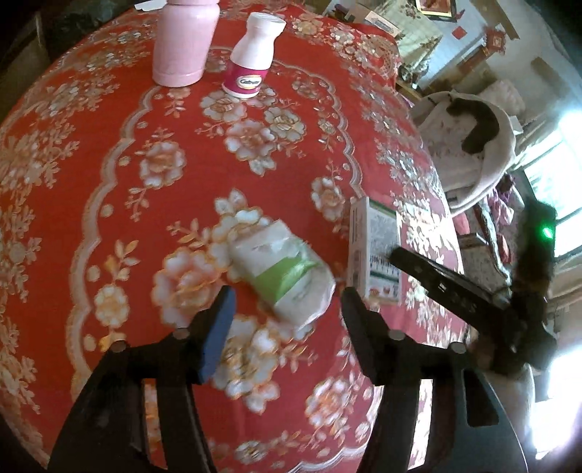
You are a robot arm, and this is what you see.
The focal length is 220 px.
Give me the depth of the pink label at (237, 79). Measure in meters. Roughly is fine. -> About 0.21 m.
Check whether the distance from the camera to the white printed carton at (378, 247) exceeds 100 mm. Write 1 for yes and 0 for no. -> 1
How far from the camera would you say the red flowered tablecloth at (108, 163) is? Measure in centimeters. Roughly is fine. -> Its depth is about 15 cm.
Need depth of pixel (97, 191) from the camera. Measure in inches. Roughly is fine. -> 5 in, roughly.
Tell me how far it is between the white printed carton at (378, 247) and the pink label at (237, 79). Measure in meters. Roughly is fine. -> roughly 0.24 m
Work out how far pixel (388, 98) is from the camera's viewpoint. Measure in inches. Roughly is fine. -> 18 in from the camera.
